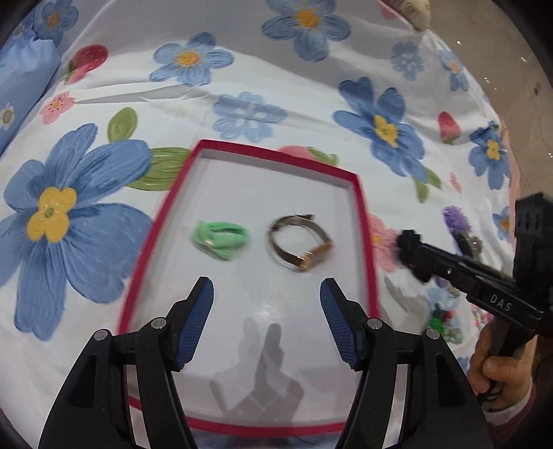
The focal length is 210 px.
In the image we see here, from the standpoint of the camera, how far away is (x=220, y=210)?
22.1 centimetres

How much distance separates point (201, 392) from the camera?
12.6 cm

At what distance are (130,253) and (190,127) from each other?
19.1 cm

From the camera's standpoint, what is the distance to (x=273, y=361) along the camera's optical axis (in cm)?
15.4

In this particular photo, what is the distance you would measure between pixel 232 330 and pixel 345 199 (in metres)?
0.212

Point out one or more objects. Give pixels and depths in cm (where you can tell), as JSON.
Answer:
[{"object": "red-rimmed box", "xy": [363, 221], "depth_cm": 22.8}, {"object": "bracelet", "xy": [300, 245]}, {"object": "green hair tie", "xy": [221, 238]}]

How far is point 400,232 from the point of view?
0.264 m

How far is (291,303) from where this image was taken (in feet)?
0.606

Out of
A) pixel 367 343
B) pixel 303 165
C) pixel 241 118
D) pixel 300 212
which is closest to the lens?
pixel 367 343

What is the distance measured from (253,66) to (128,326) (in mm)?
415

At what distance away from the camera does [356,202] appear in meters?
0.251

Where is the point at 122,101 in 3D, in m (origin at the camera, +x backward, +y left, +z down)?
(-0.237, 0.230, -0.202)

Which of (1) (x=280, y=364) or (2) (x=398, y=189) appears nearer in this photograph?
(1) (x=280, y=364)

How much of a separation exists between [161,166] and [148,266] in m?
0.122

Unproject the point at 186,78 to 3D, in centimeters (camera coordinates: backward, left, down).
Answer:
(-26.8, 13.1, -24.4)

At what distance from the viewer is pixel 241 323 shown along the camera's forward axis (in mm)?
167

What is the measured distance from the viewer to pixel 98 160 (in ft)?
0.639

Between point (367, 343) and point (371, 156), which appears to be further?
point (371, 156)
